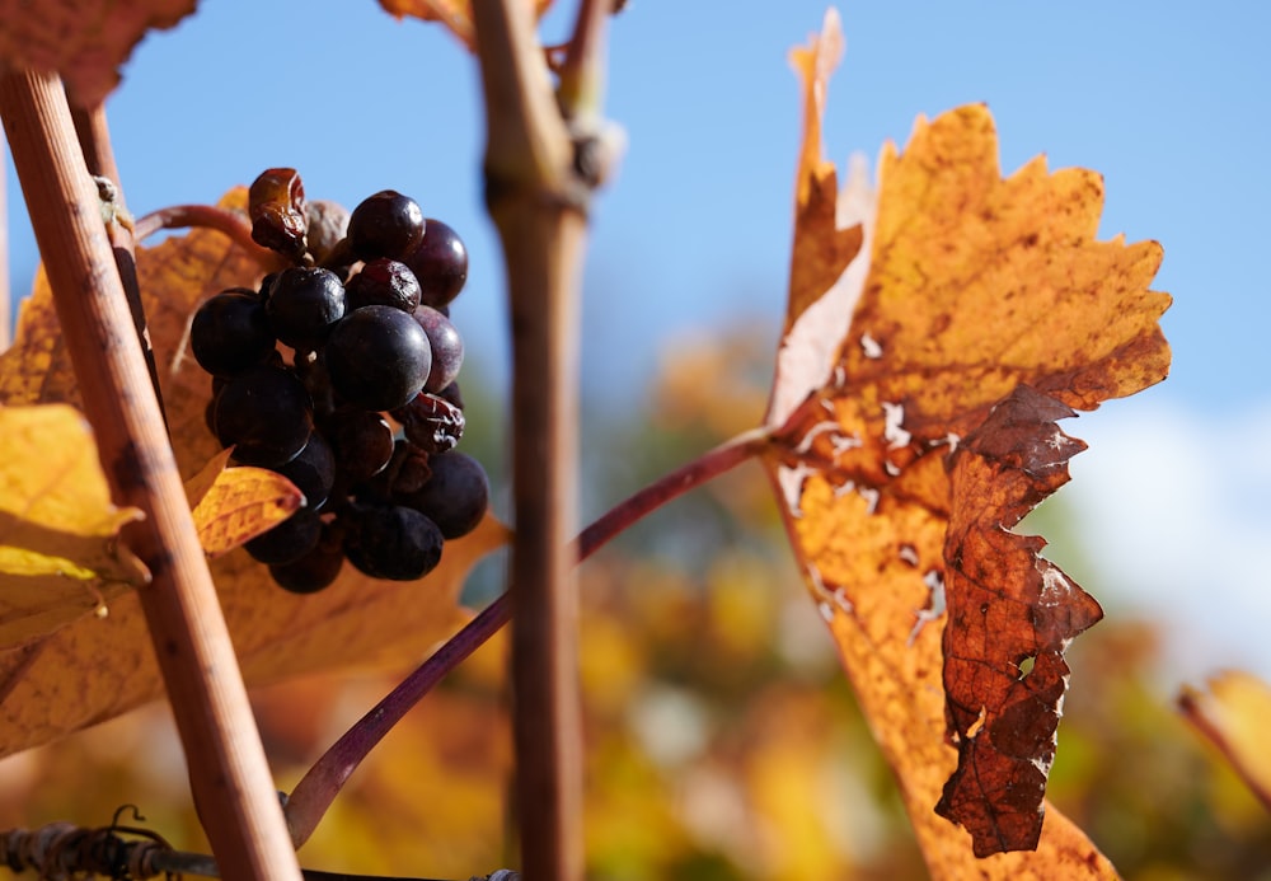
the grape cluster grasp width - 3cm
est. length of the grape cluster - 5cm
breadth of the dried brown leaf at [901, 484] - 6cm
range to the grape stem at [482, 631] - 24cm
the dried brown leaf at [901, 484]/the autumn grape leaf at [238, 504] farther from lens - the dried brown leaf
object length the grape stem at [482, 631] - 7cm
